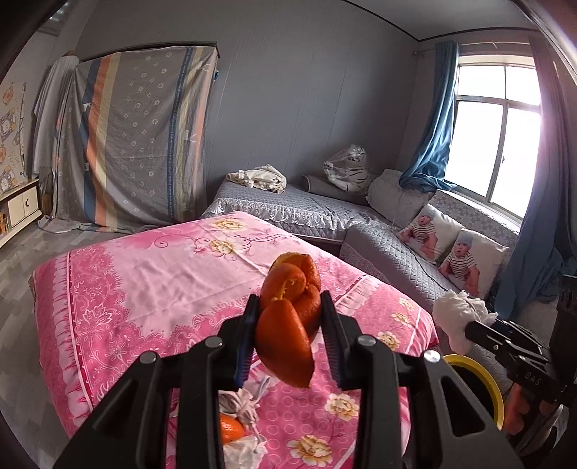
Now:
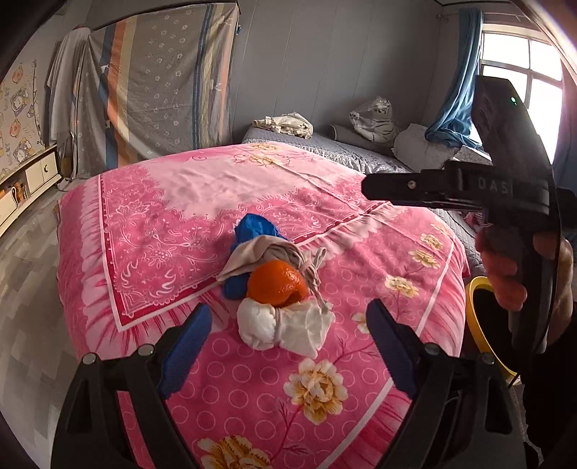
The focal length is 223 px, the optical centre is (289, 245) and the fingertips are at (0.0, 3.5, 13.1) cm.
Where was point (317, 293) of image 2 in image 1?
[254, 429]
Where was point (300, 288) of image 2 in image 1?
[235, 433]
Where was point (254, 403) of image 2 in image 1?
out of view
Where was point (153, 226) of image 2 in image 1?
[116, 343]
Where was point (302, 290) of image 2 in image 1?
[237, 434]
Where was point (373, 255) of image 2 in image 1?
[319, 373]
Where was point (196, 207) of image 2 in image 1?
[153, 321]
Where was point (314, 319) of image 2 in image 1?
[247, 457]
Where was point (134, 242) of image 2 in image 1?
[102, 360]
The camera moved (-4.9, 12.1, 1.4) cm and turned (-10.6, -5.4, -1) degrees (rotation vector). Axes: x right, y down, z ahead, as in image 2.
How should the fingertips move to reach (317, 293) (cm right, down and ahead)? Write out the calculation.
Same point in image 1: (254, 429)
Lens distortion: too large to triangulate
Depth ≈ 20.4 cm
Right of the camera = (x - centre x) · depth / focal length = (317 - 289) · 20.4 / 223 = 2.6 cm
Down from the camera = (y - centre y) · depth / focal length = (293 - 245) · 20.4 / 223 = 4.4 cm
From the fingertips = (right, down, depth) - fingertips = (2.6, 4.4, 20.4) - (0.0, 3.5, 13.1) = (2.6, 0.9, 7.3) cm
Between the fingers? no
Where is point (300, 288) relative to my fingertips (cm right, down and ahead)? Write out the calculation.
Same point in image 1: (235, 433)
Lens distortion: too large to triangulate
Depth ≈ 18.0 cm
Right of the camera = (x - centre x) · depth / focal length = (300 - 289) · 18.0 / 223 = 0.9 cm
Down from the camera = (y - centre y) · depth / focal length = (288 - 245) · 18.0 / 223 = 3.5 cm
From the fingertips = (right, down, depth) - fingertips = (0.9, 3.5, 18.0) - (0.0, 3.5, 13.1) = (0.9, 0.0, 4.9) cm
Between the fingers? no
